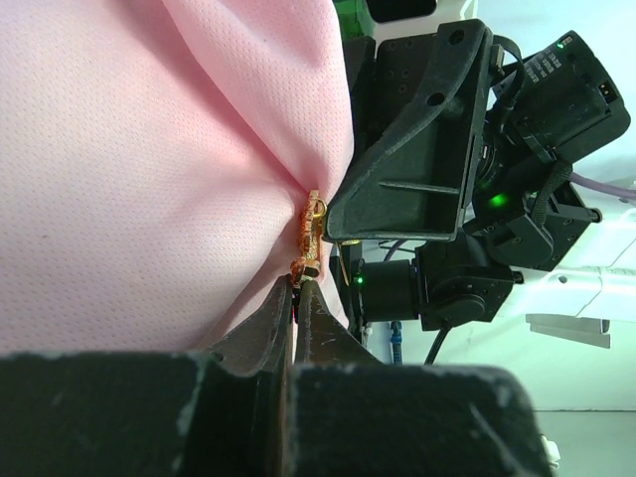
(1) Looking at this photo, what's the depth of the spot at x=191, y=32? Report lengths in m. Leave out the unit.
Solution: 0.134
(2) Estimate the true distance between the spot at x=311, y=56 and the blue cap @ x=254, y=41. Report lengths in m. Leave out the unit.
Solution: Not found.
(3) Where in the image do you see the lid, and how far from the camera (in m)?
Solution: Not in view.
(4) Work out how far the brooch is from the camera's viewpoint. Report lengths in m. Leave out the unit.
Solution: 0.151
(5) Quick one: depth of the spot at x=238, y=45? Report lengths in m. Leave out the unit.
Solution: 0.132
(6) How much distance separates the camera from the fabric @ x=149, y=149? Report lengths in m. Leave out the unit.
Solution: 0.130
